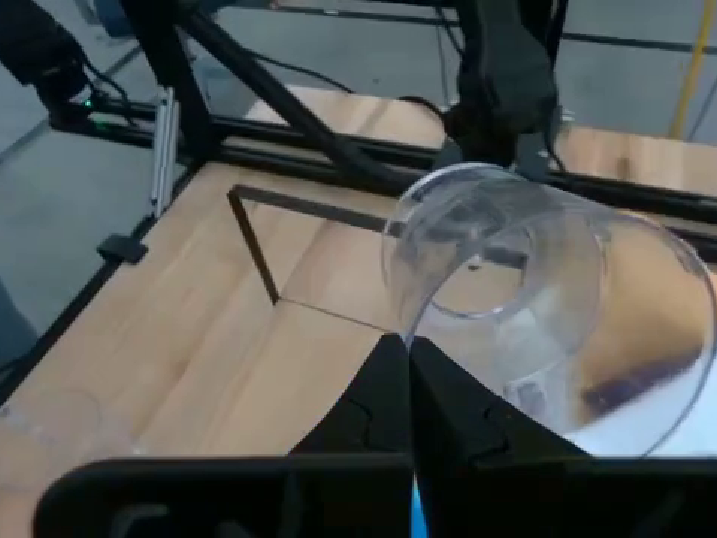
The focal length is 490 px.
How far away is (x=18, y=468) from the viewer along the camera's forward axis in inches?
16.50

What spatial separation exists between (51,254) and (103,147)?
0.209m

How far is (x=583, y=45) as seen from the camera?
2.073m

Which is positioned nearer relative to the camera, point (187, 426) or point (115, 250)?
point (187, 426)

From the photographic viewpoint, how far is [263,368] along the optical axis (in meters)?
0.442

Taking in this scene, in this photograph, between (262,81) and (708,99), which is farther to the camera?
(708,99)

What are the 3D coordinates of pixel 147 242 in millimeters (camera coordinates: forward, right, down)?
(569, -245, -30)

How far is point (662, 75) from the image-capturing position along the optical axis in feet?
6.222

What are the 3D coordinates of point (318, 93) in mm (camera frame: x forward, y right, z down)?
(716, -58, -257)

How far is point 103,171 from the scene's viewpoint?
0.726 metres

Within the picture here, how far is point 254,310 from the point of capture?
494mm

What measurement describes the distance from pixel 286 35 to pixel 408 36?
615mm

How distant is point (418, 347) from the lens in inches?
3.90

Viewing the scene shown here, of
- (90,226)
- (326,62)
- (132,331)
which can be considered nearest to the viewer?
(132,331)

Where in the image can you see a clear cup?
(551,305)

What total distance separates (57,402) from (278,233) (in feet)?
0.887

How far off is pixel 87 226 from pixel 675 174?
738mm

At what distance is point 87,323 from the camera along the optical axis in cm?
50.7
